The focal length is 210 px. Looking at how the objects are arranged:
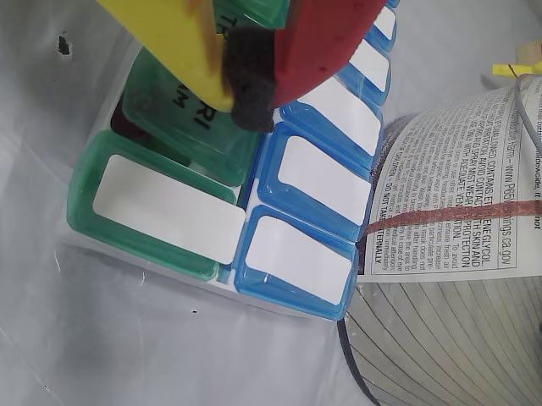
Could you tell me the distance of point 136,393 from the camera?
0.142 metres

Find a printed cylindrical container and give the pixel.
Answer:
[449,254]

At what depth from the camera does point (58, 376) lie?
129mm
